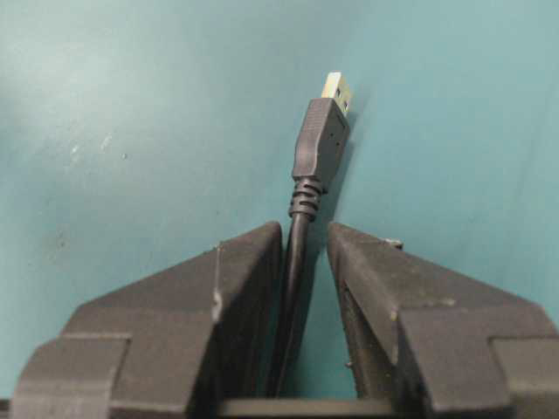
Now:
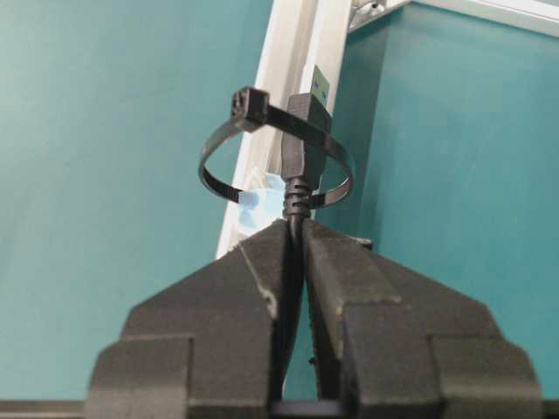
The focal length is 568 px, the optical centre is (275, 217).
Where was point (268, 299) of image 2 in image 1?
on the gripper
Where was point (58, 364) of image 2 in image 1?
out of view
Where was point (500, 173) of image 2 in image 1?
out of view
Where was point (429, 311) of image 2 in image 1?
on the gripper
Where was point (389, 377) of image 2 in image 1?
on the gripper
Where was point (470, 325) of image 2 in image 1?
on the gripper
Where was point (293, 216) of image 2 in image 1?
moved
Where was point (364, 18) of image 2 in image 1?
out of view
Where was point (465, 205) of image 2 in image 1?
out of view
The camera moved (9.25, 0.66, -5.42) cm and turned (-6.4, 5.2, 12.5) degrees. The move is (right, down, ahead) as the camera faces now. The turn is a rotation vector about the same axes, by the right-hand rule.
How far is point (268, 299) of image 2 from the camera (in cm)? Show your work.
Same point in image 1: it moves with the camera, so can't triangulate
Depth ~ 9.5 cm
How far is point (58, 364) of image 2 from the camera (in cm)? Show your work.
Same point in image 1: out of view, so can't triangulate
Depth ~ 19.3 cm
